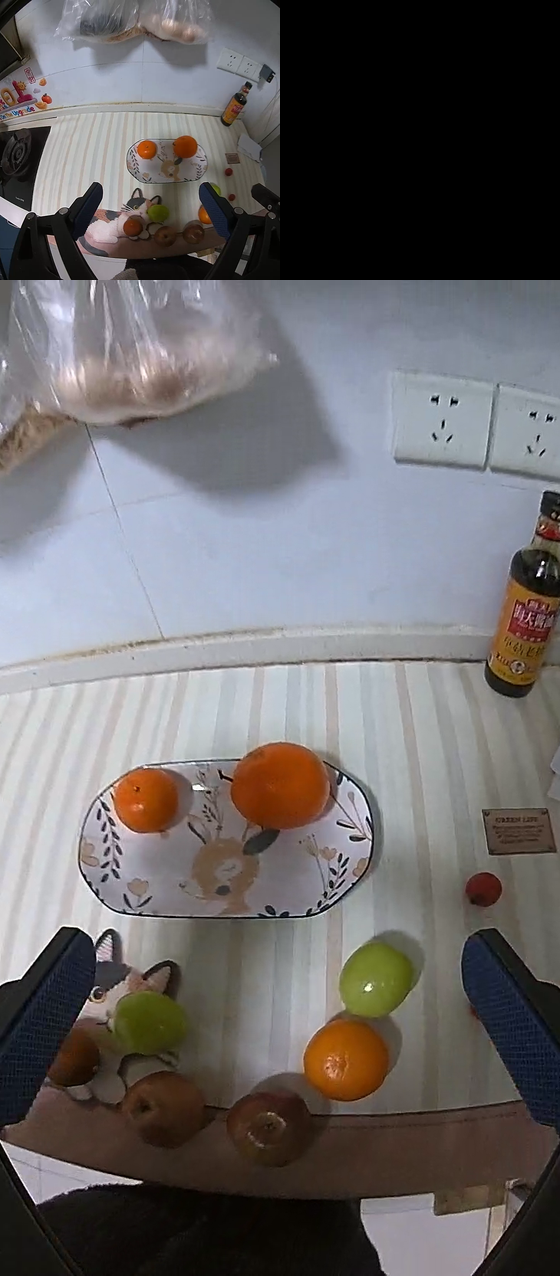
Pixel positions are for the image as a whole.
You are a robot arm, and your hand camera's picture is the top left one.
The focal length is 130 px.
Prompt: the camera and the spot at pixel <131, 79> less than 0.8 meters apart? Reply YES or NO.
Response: YES

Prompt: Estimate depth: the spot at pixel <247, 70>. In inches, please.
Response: 13.0 inches

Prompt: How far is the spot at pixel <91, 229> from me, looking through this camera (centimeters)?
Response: 32.0 centimeters

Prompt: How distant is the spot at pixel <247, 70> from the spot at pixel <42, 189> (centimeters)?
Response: 91.2 centimeters

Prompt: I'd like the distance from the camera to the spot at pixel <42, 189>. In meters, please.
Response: 0.378 meters

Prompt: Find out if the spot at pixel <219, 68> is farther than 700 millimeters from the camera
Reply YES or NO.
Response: NO

